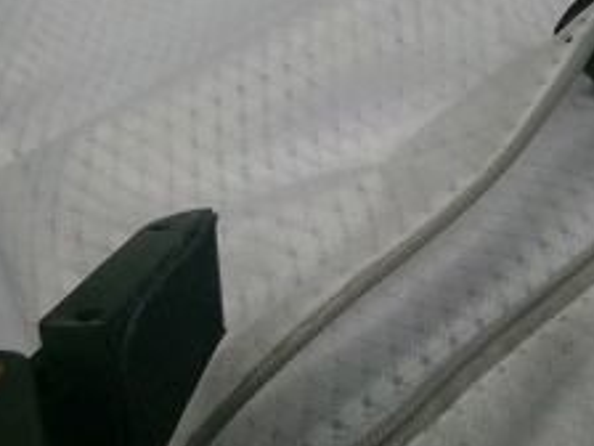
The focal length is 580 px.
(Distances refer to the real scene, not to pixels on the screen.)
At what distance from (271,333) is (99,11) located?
0.14 m

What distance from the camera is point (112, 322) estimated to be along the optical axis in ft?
0.21

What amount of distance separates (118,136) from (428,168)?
87mm

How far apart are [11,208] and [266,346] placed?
8.2 cm

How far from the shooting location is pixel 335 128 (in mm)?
154

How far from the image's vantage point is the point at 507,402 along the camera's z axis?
104 mm

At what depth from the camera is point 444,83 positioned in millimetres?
157

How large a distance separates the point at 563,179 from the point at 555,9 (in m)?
0.07

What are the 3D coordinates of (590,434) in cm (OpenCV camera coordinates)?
(5.2, 3.8, 9.7)

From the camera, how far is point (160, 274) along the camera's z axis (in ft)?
0.25

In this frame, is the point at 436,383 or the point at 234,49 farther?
the point at 234,49

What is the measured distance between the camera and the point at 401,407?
107 millimetres

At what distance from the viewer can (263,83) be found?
0.17 metres

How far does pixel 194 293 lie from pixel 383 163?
0.07m

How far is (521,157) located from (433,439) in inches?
2.83

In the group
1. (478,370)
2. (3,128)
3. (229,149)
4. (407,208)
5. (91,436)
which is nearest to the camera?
(91,436)

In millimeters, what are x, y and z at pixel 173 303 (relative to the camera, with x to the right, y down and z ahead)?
(-16, 11, 78)

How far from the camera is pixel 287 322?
0.12m

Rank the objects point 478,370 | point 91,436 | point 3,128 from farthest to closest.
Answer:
point 3,128, point 478,370, point 91,436

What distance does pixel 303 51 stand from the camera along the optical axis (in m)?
0.17

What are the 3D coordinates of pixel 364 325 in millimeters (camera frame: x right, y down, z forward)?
(14, 21, 119)

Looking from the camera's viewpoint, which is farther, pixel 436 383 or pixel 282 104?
pixel 282 104

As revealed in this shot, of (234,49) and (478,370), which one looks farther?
(234,49)
